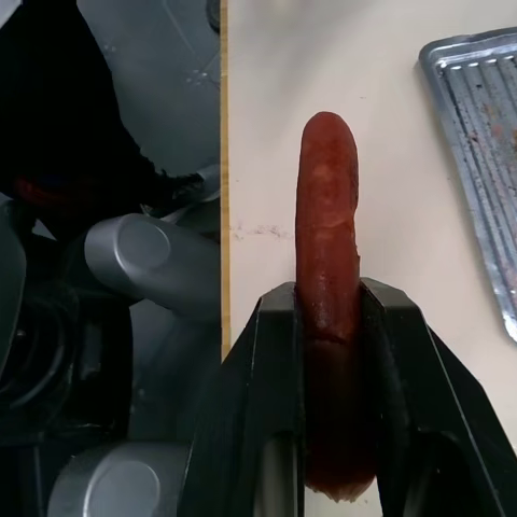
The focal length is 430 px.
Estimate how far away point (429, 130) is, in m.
0.292
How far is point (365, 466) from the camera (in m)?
0.074
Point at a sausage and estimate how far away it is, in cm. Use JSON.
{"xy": [339, 438], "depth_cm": 7.4}
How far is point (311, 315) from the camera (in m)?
0.079
